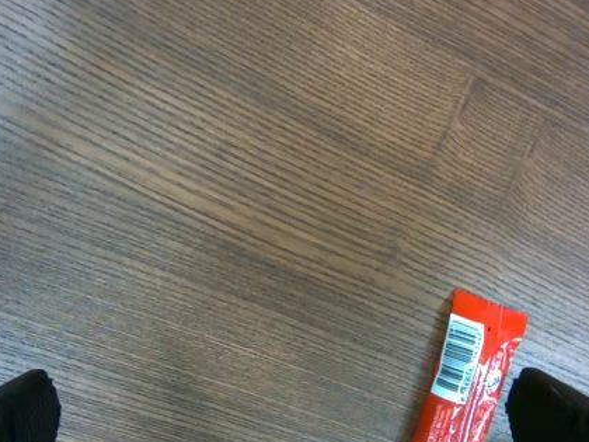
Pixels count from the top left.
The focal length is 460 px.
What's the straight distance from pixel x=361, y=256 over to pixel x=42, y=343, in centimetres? Best guess: 11.8cm.
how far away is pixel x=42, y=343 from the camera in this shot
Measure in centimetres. 15.3cm.
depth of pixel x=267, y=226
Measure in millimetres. 168mm from the camera.
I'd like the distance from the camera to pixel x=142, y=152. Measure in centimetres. Somewhere near 15.8cm.
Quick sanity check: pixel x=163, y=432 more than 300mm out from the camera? no
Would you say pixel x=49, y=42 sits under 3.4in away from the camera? no
